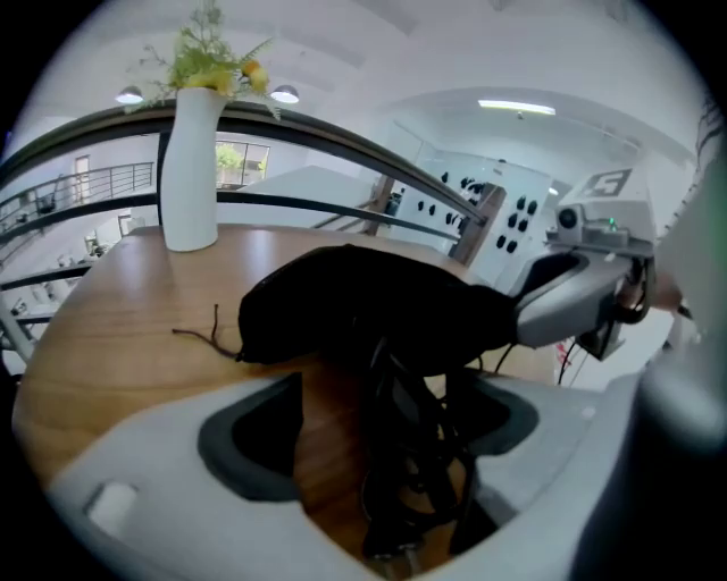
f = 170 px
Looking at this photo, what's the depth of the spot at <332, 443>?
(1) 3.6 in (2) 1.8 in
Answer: (1)
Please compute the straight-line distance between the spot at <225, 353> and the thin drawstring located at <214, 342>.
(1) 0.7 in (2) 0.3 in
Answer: (1)
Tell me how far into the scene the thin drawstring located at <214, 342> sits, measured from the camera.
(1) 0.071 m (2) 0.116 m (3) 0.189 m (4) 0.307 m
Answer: (2)
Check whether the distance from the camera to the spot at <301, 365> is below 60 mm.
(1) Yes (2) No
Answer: (2)
